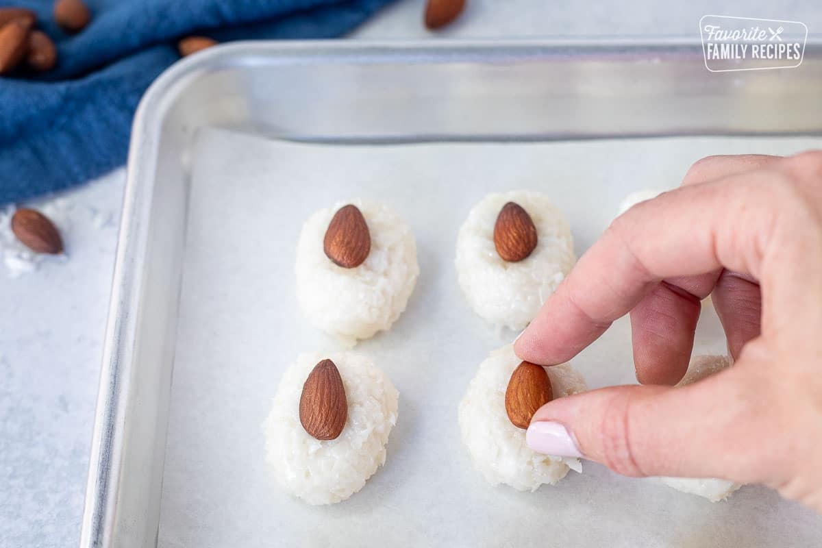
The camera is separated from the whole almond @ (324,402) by 32.2 centimetres.
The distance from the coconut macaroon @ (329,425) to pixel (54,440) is 9.2 centimetres.
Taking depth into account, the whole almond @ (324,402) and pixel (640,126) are 15.9 centimetres apart.
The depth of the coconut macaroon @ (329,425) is 32.1 centimetres.
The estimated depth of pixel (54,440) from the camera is 35.2 centimetres.
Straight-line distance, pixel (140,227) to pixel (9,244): 6.5 centimetres.
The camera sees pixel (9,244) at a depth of 39.2 centimetres.
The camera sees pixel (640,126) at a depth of 40.4 centimetres.
